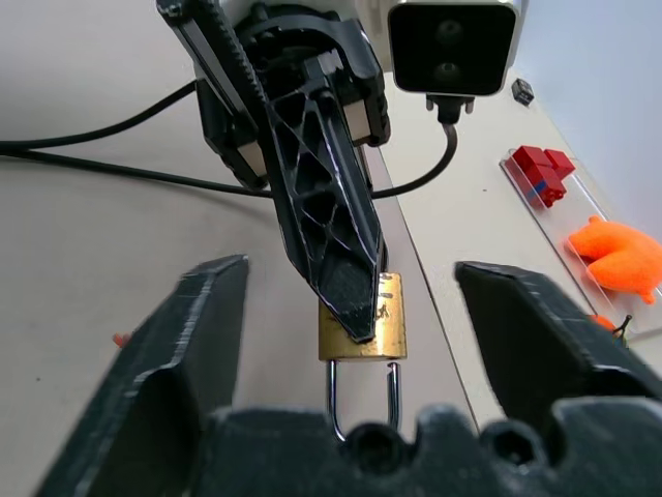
From the camera's viewpoint, the closer of the brass padlock near (x=389, y=329) and point (x=567, y=130) is the brass padlock near (x=389, y=329).
From the look of it, point (x=508, y=217) is 0.434 meters from the camera.
From the lens, point (x=434, y=227) is about 0.371 meters away.
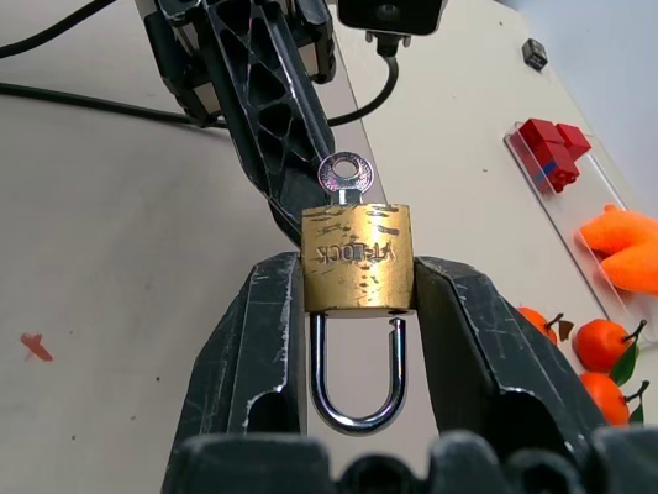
From the camera's viewpoint, the closer of the brass padlock near (x=357, y=259) and point (x=549, y=79) is the brass padlock near (x=357, y=259).
From the look of it, the key near (x=347, y=178) is 0.117 meters from the camera.
From the lens, point (x=440, y=11) is about 0.166 meters away.
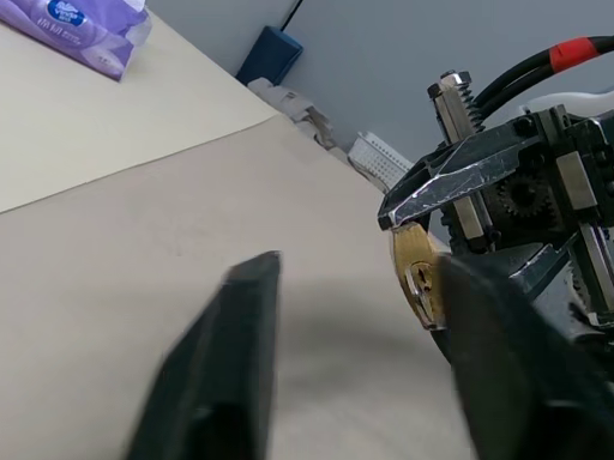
From the camera's viewpoint, the closer of point (x=80, y=259) and the purple tissue pack near (x=71, y=10) is point (x=80, y=259).
From the look of it, point (x=14, y=168) is 0.274 meters from the camera.
From the lens, point (x=92, y=52) is about 0.417 meters away.
